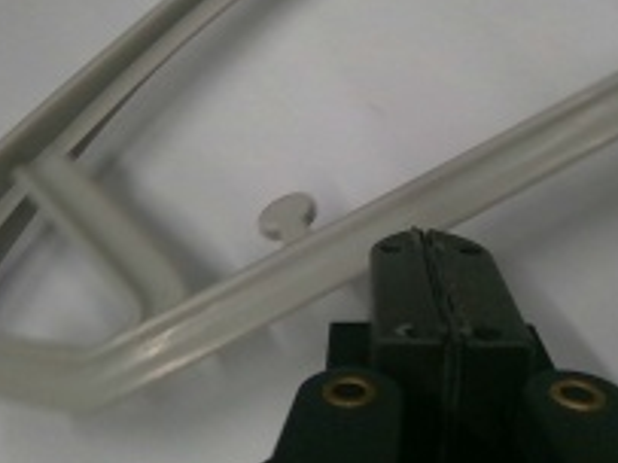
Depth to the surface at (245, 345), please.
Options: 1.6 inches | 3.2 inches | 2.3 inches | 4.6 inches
4.6 inches
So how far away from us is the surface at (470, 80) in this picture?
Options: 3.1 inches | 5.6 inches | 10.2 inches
5.6 inches
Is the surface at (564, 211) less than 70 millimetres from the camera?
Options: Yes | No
No
